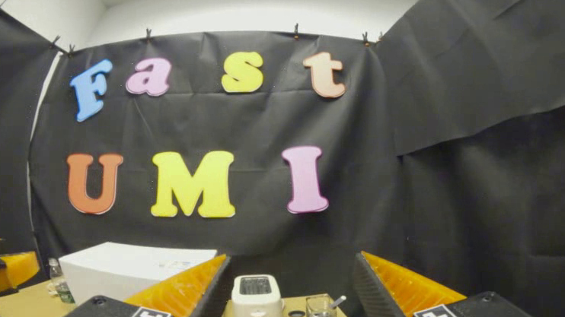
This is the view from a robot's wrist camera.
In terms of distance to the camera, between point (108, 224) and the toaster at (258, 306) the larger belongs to point (108, 224).
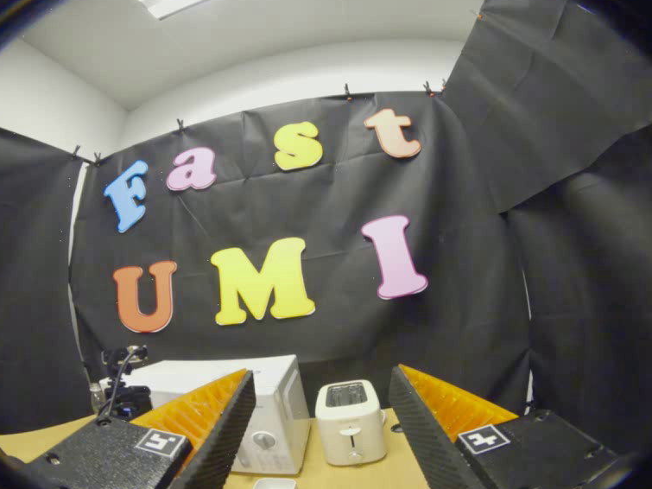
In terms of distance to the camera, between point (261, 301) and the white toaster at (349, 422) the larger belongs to point (261, 301).
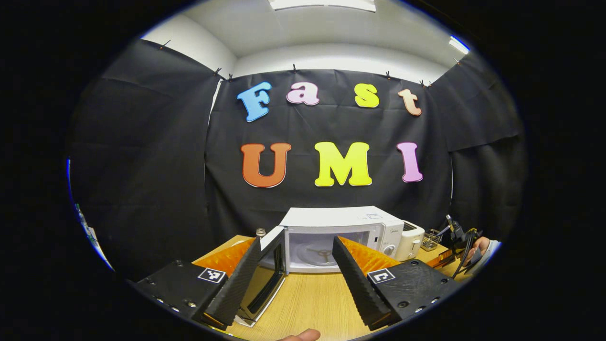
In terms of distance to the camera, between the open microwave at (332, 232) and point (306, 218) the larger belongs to point (306, 218).
